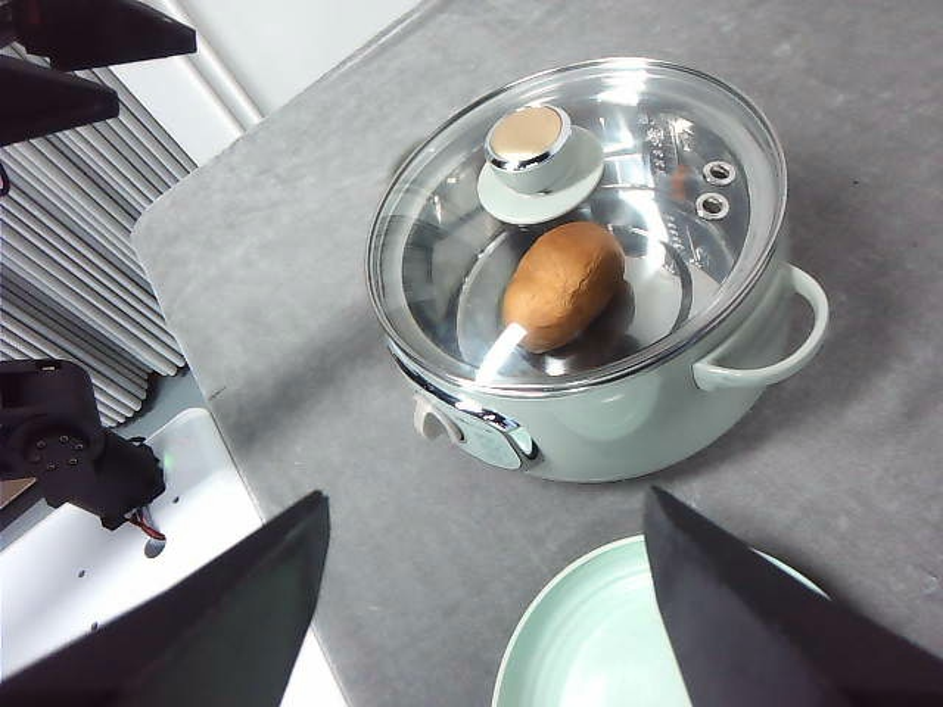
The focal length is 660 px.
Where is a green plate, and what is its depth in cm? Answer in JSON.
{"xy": [587, 647], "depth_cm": 38.3}
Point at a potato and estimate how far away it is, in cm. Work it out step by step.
Pixel: (565, 280)
Opposite edges: (520, 324), (611, 234)
Size in pixels = sqrt((611 - 520)^2 + (324 - 234)^2) = 128 px
True size: about 8.1 cm
Depth = focal length * true size / size in pixels = 660 * 8.1 / 128 = 41.8 cm
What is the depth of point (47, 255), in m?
1.377
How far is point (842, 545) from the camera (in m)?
0.370
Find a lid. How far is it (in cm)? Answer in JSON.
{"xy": [646, 150], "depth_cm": 43.0}
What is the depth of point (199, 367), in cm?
62.0
